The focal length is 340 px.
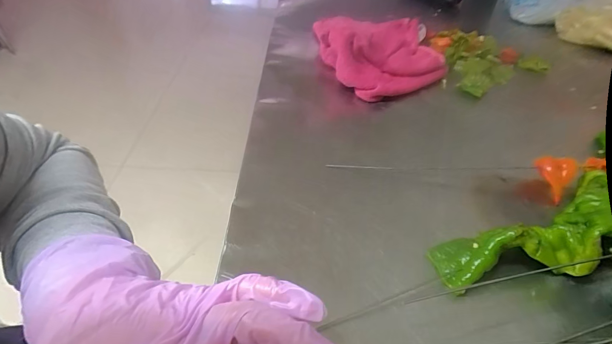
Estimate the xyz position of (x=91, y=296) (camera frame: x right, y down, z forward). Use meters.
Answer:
(-0.105, 0.061, 0.166)

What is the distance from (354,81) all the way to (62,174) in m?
0.288

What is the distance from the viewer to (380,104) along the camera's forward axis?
370 mm

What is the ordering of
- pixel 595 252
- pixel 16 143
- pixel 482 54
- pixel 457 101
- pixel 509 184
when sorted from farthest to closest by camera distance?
pixel 482 54 → pixel 457 101 → pixel 509 184 → pixel 16 143 → pixel 595 252

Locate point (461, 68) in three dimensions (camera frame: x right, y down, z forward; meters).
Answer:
(0.195, -0.130, 0.423)

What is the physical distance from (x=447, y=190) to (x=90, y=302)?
26.7 cm

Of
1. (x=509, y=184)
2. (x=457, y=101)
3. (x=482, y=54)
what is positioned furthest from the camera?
(x=482, y=54)

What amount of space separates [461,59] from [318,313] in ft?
1.293

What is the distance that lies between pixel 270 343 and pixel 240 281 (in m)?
0.037

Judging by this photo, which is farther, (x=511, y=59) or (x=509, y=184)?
(x=511, y=59)

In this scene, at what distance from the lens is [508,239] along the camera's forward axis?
21.6 cm

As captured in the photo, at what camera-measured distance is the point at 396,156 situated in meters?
0.308

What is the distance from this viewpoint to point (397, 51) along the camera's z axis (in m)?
0.430

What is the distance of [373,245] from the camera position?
245 mm

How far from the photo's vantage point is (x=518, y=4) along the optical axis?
1.921 ft

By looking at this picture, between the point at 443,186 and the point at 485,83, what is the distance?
18.1 cm

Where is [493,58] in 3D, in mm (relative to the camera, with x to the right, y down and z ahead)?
(239, -144, 428)

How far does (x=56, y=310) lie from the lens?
0.159 m

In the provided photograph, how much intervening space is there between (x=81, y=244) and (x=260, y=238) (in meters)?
0.109

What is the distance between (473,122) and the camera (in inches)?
13.74

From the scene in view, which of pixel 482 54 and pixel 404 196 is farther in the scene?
pixel 482 54

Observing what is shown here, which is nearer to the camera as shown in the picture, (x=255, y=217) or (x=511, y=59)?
(x=255, y=217)

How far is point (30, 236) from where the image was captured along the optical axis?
0.725 feet
